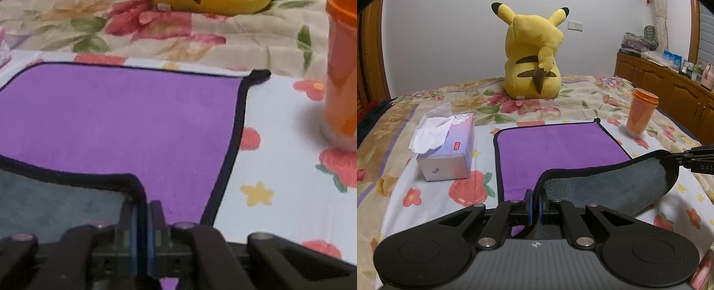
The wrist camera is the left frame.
Could you check if the point at (267, 49) is closer to the camera than 1000 mm? Yes or no? -> yes
So how far away from us is the point at (107, 241) in this picture? -> roughly 99 mm
Which is at less depth: the point at (99, 244) or the point at (154, 186)? -> the point at (99, 244)
I'm wondering how far the point at (99, 244) is from the point at (89, 188). -> roughly 74 mm
What is the distance between the camera and the point at (311, 146)? -> roughly 306 mm
how far away is the point at (182, 96) from the camera in this shot -> roughly 368 mm
